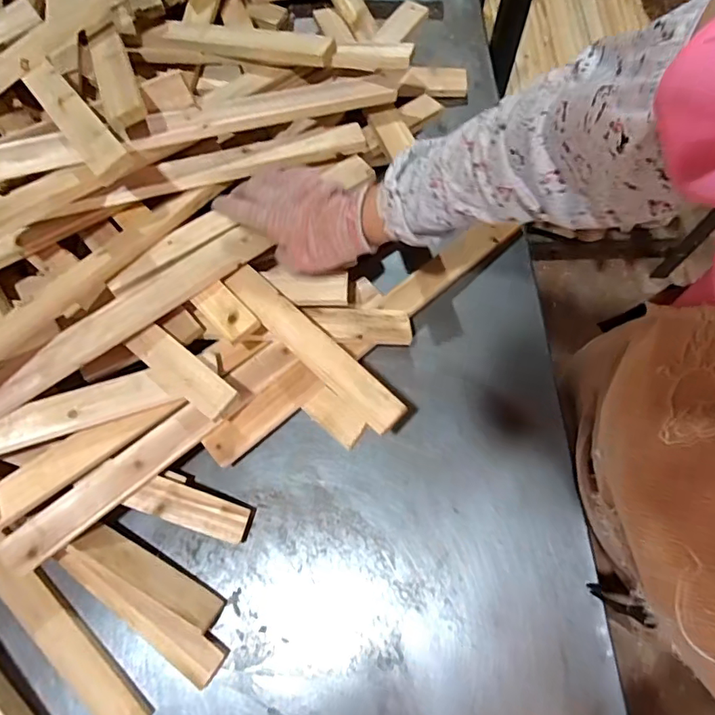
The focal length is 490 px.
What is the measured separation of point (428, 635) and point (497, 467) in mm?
192

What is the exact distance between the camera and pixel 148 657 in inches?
19.95

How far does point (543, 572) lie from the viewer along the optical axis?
0.52 metres

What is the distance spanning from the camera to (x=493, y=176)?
1.265 feet

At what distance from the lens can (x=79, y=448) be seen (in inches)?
20.15

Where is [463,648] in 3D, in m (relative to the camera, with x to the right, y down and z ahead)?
(0.109, 0.299, 0.502)

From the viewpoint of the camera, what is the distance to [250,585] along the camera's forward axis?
1.745ft

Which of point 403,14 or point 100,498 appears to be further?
point 403,14

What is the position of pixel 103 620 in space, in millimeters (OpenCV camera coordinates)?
(-268, 277, 516)

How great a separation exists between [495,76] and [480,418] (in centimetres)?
53.6

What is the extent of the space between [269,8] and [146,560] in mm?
859

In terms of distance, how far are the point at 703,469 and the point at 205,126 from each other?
0.58 m

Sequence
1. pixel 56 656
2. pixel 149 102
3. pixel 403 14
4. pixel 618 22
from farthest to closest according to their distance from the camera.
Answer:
pixel 618 22, pixel 403 14, pixel 149 102, pixel 56 656

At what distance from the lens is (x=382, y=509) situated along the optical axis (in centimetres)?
55.4

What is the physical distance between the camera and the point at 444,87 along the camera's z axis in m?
0.73

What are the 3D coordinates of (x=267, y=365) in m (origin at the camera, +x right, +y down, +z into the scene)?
(-0.106, 0.009, 0.575)

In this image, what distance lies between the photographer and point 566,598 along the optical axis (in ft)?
1.68

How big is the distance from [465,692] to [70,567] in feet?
1.40

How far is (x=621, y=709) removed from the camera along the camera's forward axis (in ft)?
1.57

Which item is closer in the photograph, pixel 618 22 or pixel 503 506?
pixel 503 506

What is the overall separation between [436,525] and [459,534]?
0.088 feet

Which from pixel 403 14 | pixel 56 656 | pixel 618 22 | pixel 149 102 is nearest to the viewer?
pixel 56 656
